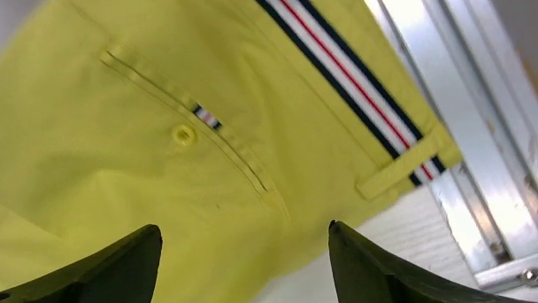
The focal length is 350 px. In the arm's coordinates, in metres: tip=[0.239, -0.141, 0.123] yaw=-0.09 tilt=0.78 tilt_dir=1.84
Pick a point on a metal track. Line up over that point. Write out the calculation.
Metal track: pixel (467, 129)
Going straight down, the gripper lands at: (294, 193)
Error right in the image ~ 0.104 m
Error up in the image ~ 0.041 m
Image right, in the arm's axes = (cos(yaw), sin(yaw)) = (cos(-0.09), sin(-0.09)) = (0.996, -0.090)
Image up, in the arm's axes = (-sin(yaw), cos(yaw)) = (0.090, 0.996)
Move = error right * image right + error up * image up = 0.104 * (0.996, -0.090) + 0.041 * (0.090, 0.996) = (0.107, 0.031) m
Goal = tip + move = (0.239, -0.141) + (0.107, 0.031) = (0.346, -0.110) m
Length of the move = sqrt(0.107**2 + 0.031**2) = 0.111 m
Lined up before the move (within 0.02 m)? 0.111 >= 0.02, so no
